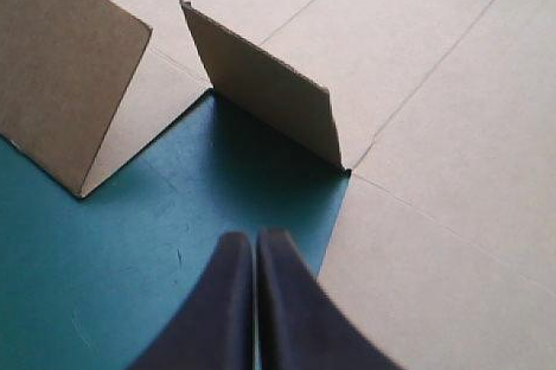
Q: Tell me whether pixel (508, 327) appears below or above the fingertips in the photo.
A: below
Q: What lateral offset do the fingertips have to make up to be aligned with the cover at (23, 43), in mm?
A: left by 124 mm
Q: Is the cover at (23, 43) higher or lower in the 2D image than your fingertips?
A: higher
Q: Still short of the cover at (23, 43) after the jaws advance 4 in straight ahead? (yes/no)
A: yes
